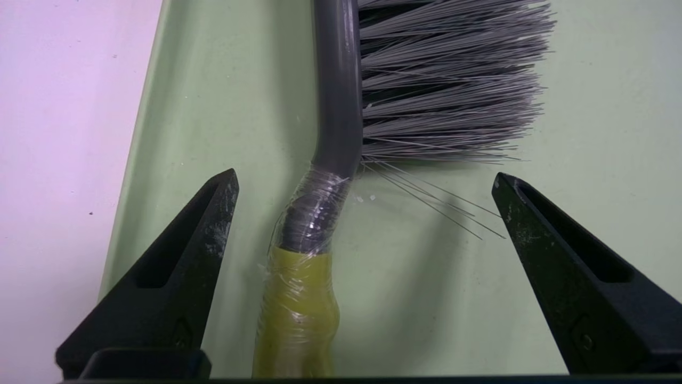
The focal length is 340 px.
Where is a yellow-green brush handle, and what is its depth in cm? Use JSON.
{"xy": [299, 310], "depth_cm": 11.4}
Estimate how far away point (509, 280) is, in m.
0.146
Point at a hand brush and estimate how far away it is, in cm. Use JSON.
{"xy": [429, 88], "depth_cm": 11.3}
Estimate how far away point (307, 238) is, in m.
0.113
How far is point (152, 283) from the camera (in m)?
0.077
